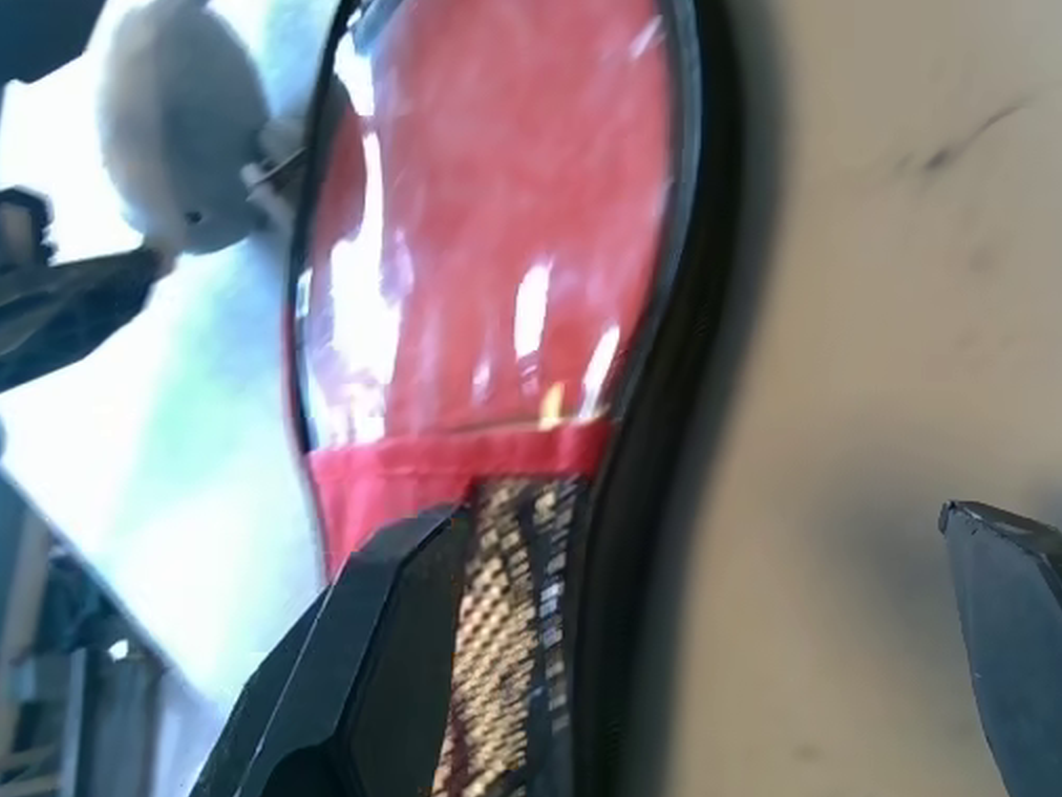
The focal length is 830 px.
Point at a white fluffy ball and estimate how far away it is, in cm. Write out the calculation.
Pixel: (183, 118)
Edge pixels: (102, 160), (261, 89)
Span in the image = sqrt((261 - 102)^2 + (160 - 89)^2) = 174 px
Real span ≈ 6.7 cm
Depth = focal length * real span / span in the image = 830 * 6.7 / 174 = 32.0 cm
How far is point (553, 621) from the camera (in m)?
0.186
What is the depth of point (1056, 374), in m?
0.146
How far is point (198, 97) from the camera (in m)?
0.308
